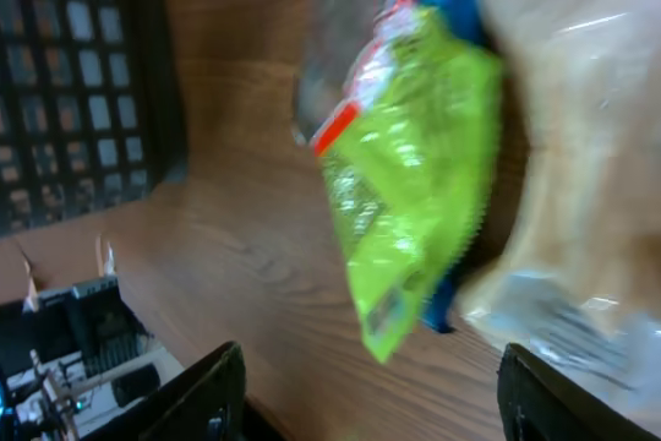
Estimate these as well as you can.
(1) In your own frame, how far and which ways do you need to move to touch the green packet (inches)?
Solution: Right 0.5 inches, up 1.4 inches, forward 2.8 inches.
